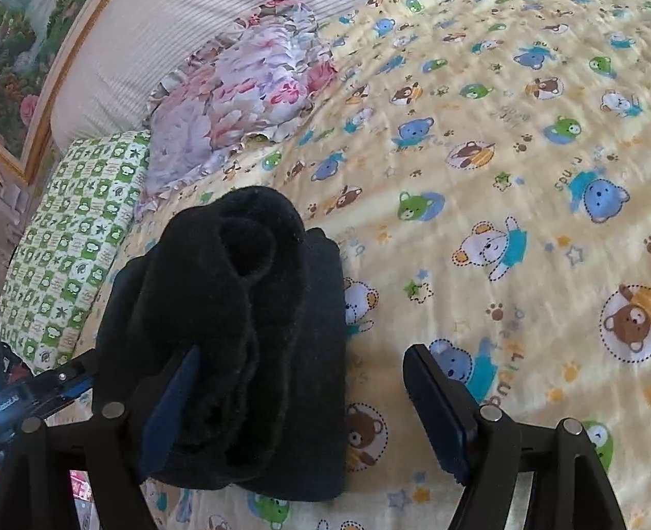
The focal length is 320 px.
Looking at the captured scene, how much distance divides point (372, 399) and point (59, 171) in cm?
87.0

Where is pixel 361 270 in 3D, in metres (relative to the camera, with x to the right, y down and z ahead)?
(0.019, 0.003, 0.170)

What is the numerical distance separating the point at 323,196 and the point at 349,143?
0.060 m

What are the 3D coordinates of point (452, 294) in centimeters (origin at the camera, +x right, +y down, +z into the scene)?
(5.5, 1.3, 13.0)

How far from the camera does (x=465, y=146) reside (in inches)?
6.80

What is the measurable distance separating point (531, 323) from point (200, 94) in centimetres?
52.9

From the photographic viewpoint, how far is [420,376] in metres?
0.095

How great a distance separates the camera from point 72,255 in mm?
488

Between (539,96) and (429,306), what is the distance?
0.166 m

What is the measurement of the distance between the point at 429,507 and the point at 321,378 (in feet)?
0.225

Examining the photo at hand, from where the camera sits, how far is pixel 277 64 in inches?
15.27

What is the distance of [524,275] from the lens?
0.113 m

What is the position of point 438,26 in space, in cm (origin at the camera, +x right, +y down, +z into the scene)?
(14.1, -28.3, 28.2)

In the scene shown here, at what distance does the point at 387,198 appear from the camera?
0.188m

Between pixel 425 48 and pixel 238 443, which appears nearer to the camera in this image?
pixel 238 443

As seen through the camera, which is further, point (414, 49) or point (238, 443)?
point (414, 49)

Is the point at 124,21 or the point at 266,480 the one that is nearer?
the point at 266,480

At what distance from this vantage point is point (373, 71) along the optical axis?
0.299m

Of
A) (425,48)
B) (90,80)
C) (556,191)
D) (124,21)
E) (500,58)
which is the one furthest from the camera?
(90,80)

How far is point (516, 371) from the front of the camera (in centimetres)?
9.6

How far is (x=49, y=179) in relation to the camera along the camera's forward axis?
1094 mm

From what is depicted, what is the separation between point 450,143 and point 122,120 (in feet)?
2.542

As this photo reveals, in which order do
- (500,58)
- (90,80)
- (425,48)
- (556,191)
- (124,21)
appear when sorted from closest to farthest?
(556,191) < (500,58) < (425,48) < (124,21) < (90,80)
